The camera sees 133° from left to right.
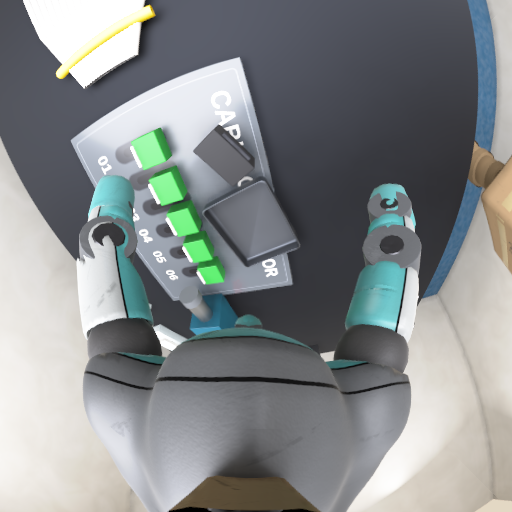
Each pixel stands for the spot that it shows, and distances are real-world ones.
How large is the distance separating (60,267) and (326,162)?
209.9 cm

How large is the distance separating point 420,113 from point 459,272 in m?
2.183

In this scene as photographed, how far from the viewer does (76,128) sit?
0.984 ft

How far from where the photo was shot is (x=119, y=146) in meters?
0.334

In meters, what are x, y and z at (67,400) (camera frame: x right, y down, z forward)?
(-1.552, 1.189, 1.056)

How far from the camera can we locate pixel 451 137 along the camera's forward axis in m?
0.305

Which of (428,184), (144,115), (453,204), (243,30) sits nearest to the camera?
(243,30)

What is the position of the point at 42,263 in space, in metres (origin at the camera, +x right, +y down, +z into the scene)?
(-1.728, 0.061, 1.191)

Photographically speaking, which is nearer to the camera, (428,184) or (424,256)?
(428,184)

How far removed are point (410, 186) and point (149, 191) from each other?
0.576 metres

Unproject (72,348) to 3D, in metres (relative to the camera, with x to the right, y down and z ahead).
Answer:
(-1.579, 0.796, 1.316)

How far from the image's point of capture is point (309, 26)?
20.8 cm

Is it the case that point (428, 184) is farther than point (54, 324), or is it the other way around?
point (54, 324)

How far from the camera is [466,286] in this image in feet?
4.739

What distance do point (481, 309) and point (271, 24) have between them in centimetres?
241.6

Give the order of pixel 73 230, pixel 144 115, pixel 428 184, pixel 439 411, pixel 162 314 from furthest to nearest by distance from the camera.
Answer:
1. pixel 439 411
2. pixel 162 314
3. pixel 73 230
4. pixel 428 184
5. pixel 144 115

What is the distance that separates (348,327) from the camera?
6.7cm

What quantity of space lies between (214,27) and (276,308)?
0.750 meters

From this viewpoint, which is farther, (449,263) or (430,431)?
(449,263)

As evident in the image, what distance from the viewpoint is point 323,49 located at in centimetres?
23.6

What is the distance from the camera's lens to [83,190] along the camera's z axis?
0.403 m

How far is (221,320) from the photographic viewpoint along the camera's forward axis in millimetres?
583

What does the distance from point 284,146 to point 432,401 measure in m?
2.374
